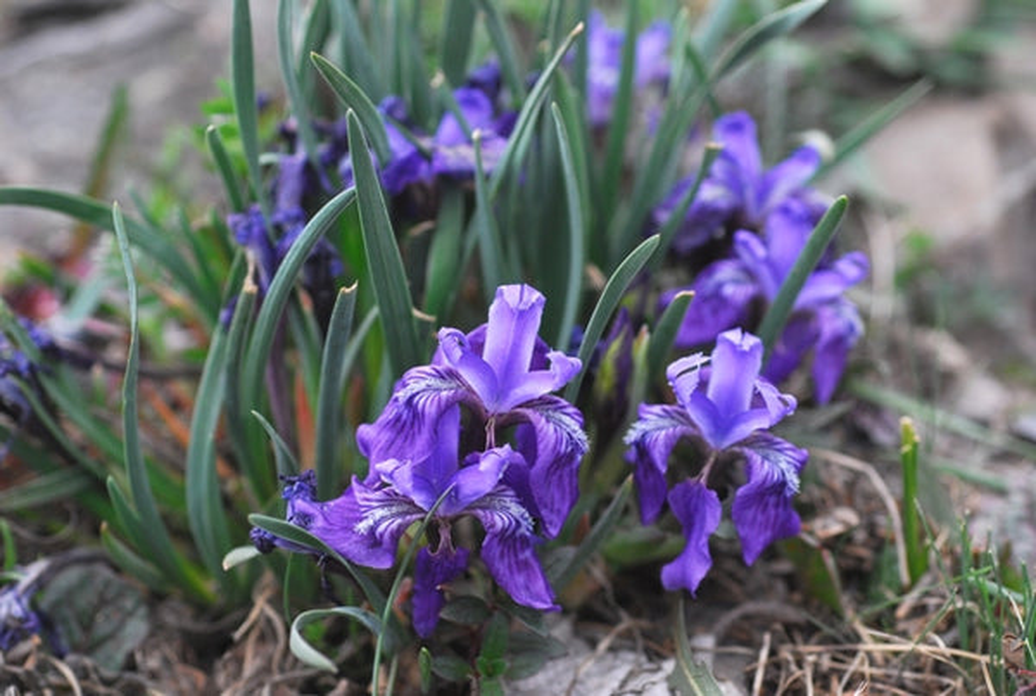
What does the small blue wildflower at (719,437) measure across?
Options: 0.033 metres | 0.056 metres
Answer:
0.033 metres
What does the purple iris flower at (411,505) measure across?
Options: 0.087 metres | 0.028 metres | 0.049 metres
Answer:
0.049 metres
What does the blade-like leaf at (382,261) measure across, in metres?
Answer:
0.006 metres
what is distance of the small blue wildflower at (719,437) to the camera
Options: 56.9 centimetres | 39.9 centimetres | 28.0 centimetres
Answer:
28.0 centimetres
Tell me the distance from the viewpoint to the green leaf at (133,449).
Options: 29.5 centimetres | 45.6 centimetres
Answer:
29.5 centimetres
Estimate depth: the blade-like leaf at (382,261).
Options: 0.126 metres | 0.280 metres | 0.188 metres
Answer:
0.280 metres
